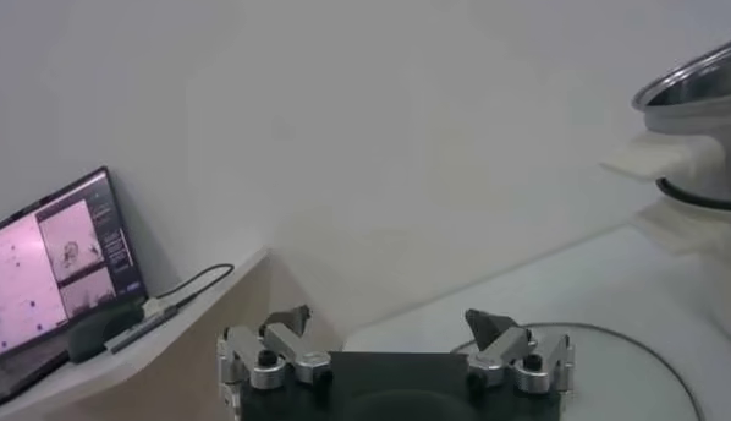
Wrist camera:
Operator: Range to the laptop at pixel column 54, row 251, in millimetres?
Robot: Its depth is about 741 millimetres.
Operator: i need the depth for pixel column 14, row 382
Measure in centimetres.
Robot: 48.2 centimetres or so.
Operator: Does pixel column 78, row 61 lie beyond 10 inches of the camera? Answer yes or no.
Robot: yes
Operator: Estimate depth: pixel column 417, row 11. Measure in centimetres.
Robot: Roughly 58.5 centimetres.
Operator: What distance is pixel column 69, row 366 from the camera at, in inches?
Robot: Close to 18.9 inches.
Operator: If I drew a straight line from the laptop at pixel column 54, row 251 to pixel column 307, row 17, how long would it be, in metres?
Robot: It's about 0.619 metres.
